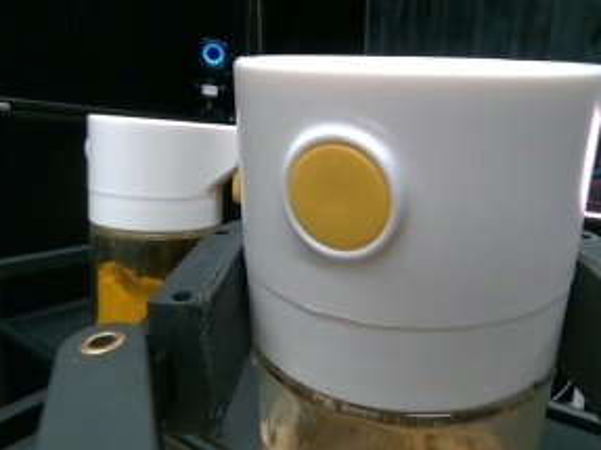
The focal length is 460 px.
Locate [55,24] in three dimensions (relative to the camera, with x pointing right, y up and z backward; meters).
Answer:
(-0.494, 0.410, -0.983)

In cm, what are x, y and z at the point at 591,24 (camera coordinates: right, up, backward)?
(105.4, 73.2, -151.4)

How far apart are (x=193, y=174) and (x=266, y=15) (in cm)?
128.9

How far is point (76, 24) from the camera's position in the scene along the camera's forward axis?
101.2cm

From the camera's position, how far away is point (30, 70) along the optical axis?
37.74 inches

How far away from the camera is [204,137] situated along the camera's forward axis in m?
0.182

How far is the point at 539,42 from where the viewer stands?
165.1 centimetres

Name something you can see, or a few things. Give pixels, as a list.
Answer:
- jar (417, 271)

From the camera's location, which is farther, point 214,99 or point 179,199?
point 214,99

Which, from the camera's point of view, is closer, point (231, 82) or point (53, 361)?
point (53, 361)

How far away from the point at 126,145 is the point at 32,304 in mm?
1008

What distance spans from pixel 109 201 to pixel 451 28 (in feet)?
6.609

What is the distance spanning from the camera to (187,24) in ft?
3.977

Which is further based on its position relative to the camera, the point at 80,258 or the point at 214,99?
the point at 214,99

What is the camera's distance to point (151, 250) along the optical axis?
0.191m

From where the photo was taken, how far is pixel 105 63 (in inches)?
42.23

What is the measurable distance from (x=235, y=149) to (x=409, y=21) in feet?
6.809

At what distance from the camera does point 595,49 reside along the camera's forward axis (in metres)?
1.518
